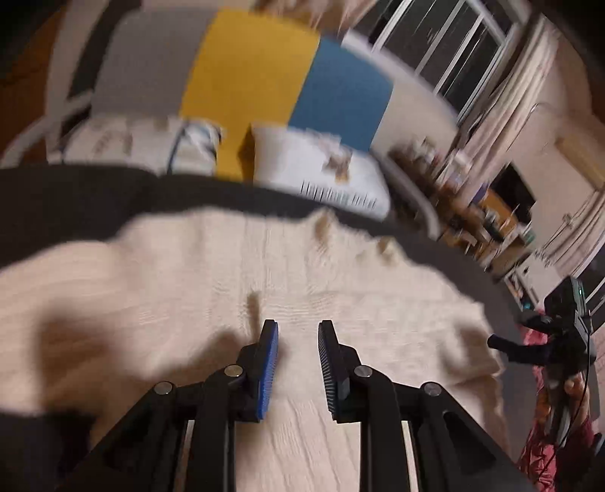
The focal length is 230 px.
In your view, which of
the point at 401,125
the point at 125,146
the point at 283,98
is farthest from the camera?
the point at 401,125

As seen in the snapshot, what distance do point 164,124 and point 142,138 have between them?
0.305 ft

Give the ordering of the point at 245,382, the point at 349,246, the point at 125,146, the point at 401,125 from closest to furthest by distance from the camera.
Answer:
1. the point at 245,382
2. the point at 349,246
3. the point at 125,146
4. the point at 401,125

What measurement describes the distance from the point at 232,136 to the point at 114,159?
0.42 metres

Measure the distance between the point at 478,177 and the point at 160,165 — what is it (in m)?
1.77

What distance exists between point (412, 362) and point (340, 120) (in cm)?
84.0

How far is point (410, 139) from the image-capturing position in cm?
111.2

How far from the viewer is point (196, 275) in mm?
163

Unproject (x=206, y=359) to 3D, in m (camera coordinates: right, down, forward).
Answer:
(-0.052, 0.055, 0.122)

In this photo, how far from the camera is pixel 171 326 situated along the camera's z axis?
12.9 centimetres

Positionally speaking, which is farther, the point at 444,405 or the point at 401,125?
the point at 401,125

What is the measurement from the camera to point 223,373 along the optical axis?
7.4 cm

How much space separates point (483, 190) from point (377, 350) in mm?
2081

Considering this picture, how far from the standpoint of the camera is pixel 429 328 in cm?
22.0

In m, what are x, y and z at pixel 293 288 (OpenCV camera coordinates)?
(-0.002, 0.019, 0.188)

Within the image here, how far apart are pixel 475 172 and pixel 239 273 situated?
1727 millimetres

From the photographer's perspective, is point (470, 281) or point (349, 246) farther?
point (470, 281)

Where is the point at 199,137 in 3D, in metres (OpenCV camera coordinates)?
(-0.244, -0.324, 0.493)

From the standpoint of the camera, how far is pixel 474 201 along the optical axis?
4.703ft

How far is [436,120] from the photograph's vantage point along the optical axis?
105.0 centimetres

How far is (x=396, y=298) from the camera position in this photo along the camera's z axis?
22.9 cm

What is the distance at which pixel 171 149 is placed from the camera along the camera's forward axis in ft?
1.40

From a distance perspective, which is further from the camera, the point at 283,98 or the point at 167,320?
the point at 283,98
